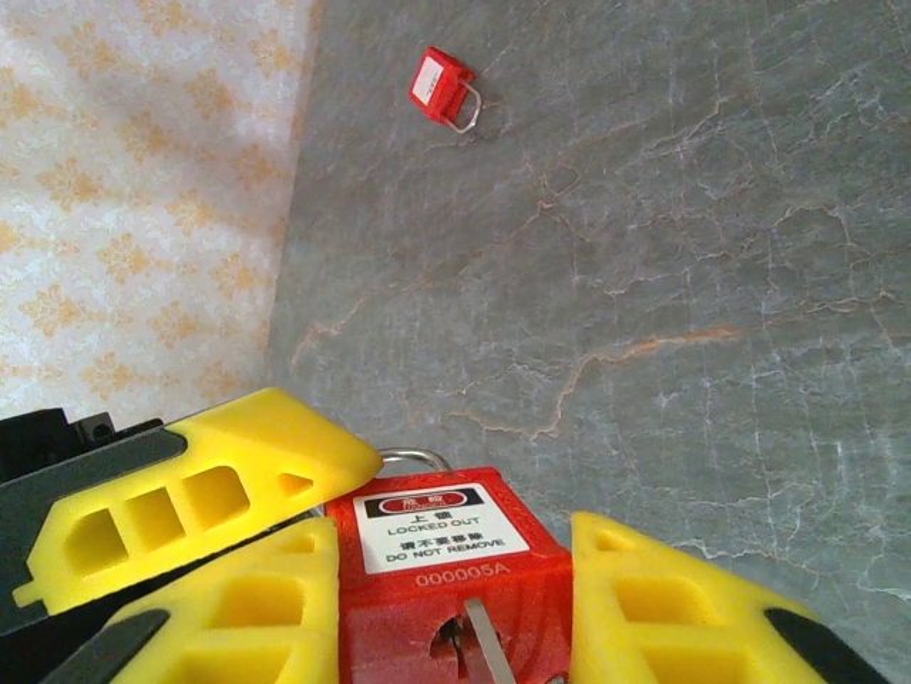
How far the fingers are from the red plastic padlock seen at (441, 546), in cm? 0.8 centimeters.
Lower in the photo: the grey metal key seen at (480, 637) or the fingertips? The grey metal key seen at (480, 637).
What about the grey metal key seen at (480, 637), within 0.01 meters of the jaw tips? No.
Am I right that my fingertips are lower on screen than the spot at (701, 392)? Yes.
